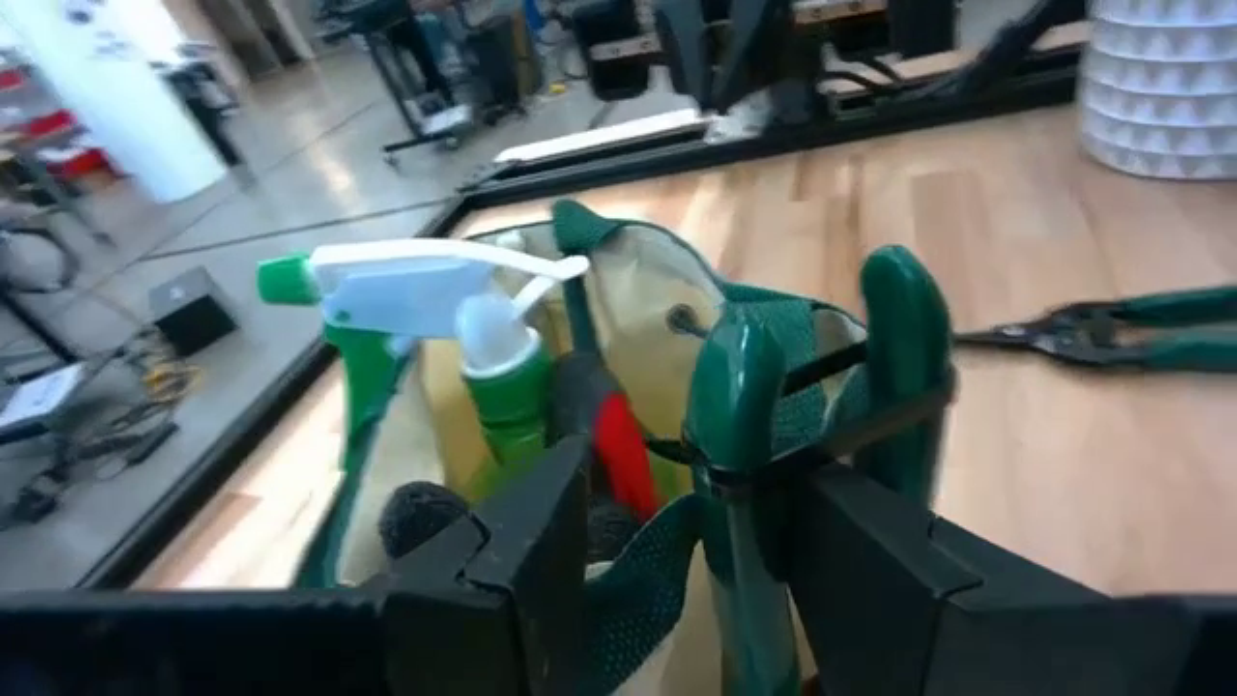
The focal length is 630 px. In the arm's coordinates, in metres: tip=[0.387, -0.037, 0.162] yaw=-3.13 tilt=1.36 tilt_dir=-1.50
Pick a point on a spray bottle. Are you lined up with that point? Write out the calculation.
Spray bottle: at (401, 290)
Spot straight below the gripper: (698, 524)
Gap right in the picture: about -0.077 m
Gap up in the picture: about 0.085 m
Picture right, in the arm's axes = (cos(yaw), sin(yaw)) = (cos(-3.13), sin(-3.13)) = (-1.000, -0.012)
Picture up, in the arm's axes = (-sin(yaw), cos(yaw)) = (0.012, -1.000)
Move = gap right * picture right + gap up * picture up = -0.077 * (-1.000, -0.012) + 0.085 * (0.012, -1.000) = (0.078, -0.084) m
New position = tip + move = (0.387, -0.037) + (0.078, -0.084) = (0.465, -0.121) m
Length of the move = sqrt(0.078^2 + (-0.084)^2) = 0.115 m
Lined up (within 0.02 m)? 0.115 >= 0.02, so no
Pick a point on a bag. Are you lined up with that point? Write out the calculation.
Bag: at (638, 625)
Spot straight below the gripper: (698, 524)
Gap right in the picture: about -0.014 m
Gap up in the picture: about -0.012 m
Picture right, in the arm's axes = (cos(yaw), sin(yaw)) = (cos(-3.13), sin(-3.13)) = (-1.000, -0.012)
Picture up, in the arm's axes = (-sin(yaw), cos(yaw)) = (0.012, -1.000)
Move = gap right * picture right + gap up * picture up = -0.014 * (-1.000, -0.012) + (-0.012) * (0.012, -1.000) = (0.014, 0.012) m
New position = tip + move = (0.387, -0.037) + (0.014, 0.012) = (0.401, -0.025) m
Length of the move = sqrt(0.014^2 + 0.012^2) = 0.018 m
Lined up (within 0.02 m)? 0.018 < 0.02, so yes
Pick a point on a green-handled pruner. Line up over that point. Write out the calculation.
Green-handled pruner: at (1071, 335)
Spot straight below the gripper: (698, 524)
Gap right in the picture: about 0.181 m
Gap up in the picture: about 0.177 m
Picture right, in the arm's axes = (cos(yaw), sin(yaw)) = (cos(-3.13), sin(-3.13)) = (-1.000, -0.012)
Picture up, in the arm's axes = (-sin(yaw), cos(yaw)) = (0.012, -1.000)
Move = gap right * picture right + gap up * picture up = 0.181 * (-1.000, -0.012) + 0.177 * (0.012, -1.000) = (-0.179, -0.179) m
New position = tip + move = (0.387, -0.037) + (-0.179, -0.179) = (0.208, -0.216) m
Length of the move = sqrt((-0.179)^2 + (-0.179)^2) = 0.253 m
Lined up to begin with (within 0.02 m)? 0.253 >= 0.02, so no
